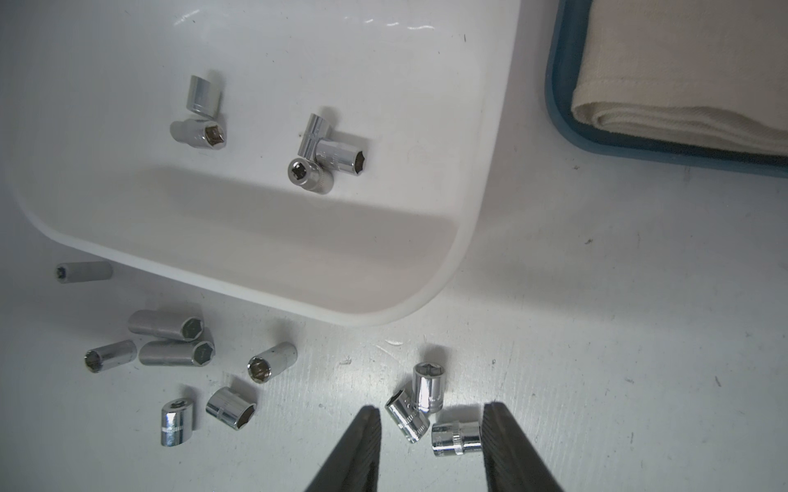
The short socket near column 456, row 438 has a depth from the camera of 16.0 centimetres.
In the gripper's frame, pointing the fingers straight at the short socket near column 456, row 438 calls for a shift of 2.4 centimetres right and 7.3 centimetres down.
